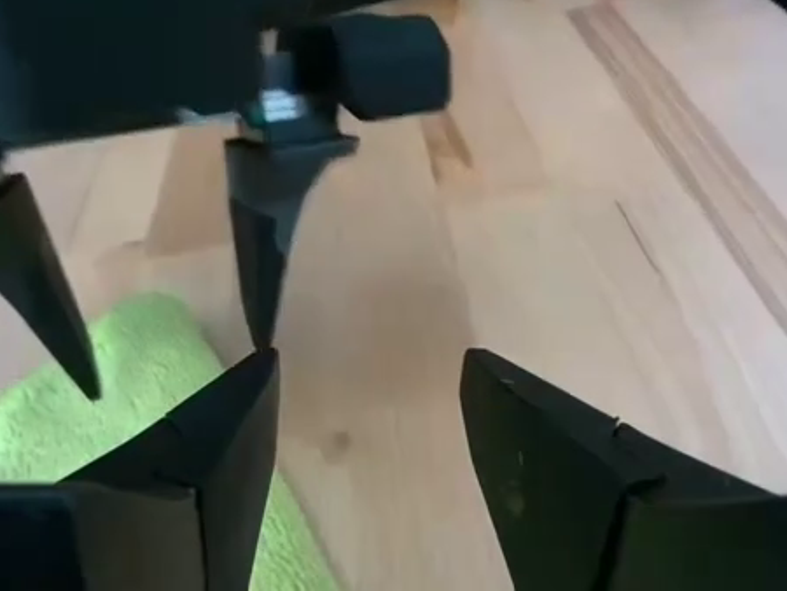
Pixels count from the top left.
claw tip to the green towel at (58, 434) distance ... 156 mm
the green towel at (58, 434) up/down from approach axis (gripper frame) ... down by 72 mm
